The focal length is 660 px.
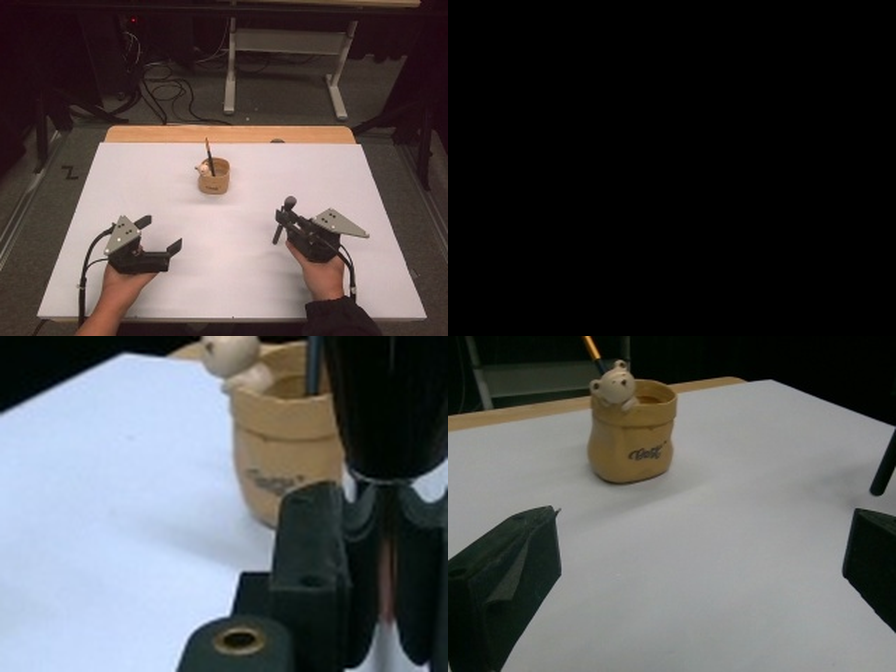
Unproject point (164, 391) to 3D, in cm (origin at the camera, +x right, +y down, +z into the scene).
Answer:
(-4.5, -9.0, 54.7)

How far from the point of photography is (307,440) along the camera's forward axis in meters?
0.28

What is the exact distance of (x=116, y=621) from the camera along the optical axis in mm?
303

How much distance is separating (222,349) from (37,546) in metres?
0.16

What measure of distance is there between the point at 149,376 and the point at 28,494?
7.60 inches

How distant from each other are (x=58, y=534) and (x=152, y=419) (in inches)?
5.86

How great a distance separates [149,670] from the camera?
0.27 m

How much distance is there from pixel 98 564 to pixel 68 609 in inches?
1.32

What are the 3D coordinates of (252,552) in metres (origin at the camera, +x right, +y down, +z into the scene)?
(0.015, 0.024, 0.324)

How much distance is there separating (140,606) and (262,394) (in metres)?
0.11

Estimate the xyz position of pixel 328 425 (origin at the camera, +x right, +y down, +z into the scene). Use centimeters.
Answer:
(4.5, -3.3, 27.7)

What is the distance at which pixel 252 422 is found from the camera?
11.65 inches

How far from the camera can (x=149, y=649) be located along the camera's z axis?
0.28 m

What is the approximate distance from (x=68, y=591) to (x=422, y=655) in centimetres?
27.1

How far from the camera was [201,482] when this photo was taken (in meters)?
0.40

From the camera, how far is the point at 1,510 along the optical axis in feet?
1.41

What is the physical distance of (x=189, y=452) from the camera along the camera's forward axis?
0.44 metres

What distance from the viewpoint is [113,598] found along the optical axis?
1.050 feet
